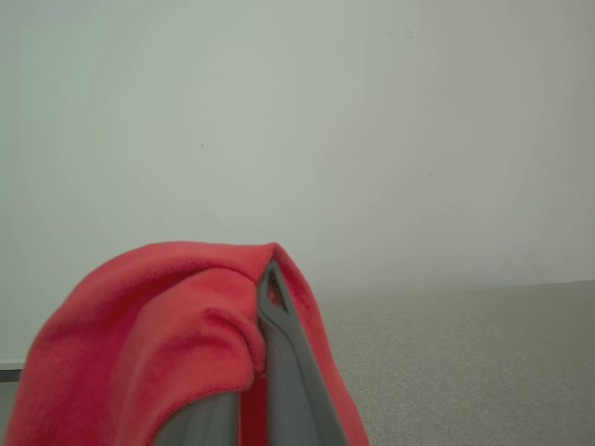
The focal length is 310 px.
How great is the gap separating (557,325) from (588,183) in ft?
2.08

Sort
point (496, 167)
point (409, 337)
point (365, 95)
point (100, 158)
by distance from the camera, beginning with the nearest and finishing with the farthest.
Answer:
point (409, 337)
point (100, 158)
point (365, 95)
point (496, 167)

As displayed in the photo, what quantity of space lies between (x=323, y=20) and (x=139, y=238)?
0.59 meters

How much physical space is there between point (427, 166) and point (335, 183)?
224 mm

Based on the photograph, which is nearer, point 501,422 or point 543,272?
point 501,422

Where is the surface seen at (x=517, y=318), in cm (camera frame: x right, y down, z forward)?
(33.8, 14.7, 48.7)

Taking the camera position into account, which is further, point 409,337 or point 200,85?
point 200,85

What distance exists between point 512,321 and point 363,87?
0.51 metres

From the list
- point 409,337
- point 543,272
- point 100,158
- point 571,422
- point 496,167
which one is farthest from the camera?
point 543,272

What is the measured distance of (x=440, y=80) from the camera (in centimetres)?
70.6

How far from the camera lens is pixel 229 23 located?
1.907 ft

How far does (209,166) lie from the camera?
64.1cm

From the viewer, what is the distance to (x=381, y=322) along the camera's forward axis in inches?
17.91

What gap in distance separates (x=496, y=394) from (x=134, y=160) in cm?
69.5

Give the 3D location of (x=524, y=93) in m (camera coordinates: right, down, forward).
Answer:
(0.521, -0.298, 0.760)

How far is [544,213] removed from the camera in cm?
87.5

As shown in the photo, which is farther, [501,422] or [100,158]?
[100,158]

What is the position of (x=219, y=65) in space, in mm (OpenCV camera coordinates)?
(-155, -308, 597)

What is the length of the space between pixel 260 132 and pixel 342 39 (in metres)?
0.24

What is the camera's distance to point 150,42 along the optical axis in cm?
55.7

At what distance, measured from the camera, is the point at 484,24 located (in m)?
0.69

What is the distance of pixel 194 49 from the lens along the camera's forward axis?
1.900ft

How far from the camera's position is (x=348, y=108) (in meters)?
0.68
